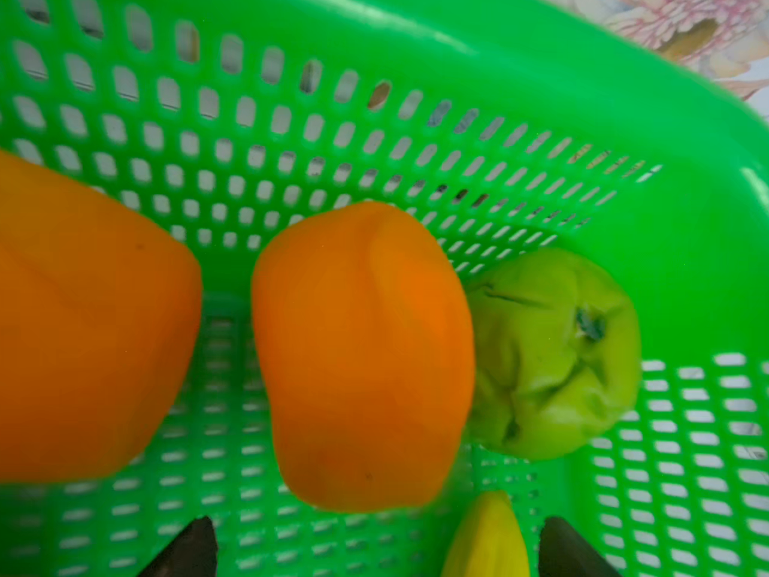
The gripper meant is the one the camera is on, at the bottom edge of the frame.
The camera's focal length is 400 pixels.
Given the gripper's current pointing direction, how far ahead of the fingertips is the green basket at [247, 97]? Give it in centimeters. 3.2
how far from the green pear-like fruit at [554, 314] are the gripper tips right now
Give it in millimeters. 75
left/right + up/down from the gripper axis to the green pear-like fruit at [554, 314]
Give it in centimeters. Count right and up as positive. [5.1, 3.6]
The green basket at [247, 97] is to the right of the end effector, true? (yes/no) no
